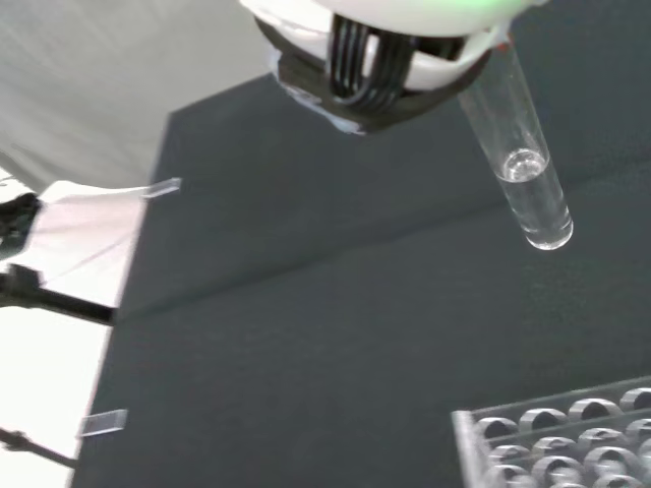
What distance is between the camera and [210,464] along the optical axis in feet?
1.523

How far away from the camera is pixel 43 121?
65.89 inches

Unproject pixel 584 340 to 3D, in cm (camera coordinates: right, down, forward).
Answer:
(16.5, 6.1, 40.4)

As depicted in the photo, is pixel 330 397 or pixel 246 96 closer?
pixel 330 397

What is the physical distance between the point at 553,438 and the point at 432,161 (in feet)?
0.982

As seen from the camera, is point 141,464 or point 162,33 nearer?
point 141,464

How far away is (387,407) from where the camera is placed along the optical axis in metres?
0.432

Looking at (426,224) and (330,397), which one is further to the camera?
(426,224)

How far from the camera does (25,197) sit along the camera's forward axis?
111.44 inches

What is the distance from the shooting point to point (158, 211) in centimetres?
70.3

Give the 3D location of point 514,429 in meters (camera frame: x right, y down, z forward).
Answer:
(0.099, 0.099, 0.336)

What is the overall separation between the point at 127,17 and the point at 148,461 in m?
1.066

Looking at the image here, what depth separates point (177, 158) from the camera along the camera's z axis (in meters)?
0.758

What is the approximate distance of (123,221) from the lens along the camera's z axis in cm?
236.9

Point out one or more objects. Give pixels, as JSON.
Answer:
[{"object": "tube", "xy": [522, 167]}]

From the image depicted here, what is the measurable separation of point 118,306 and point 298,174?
226 millimetres

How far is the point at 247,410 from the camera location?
18.91 inches

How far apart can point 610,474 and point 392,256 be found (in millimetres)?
237
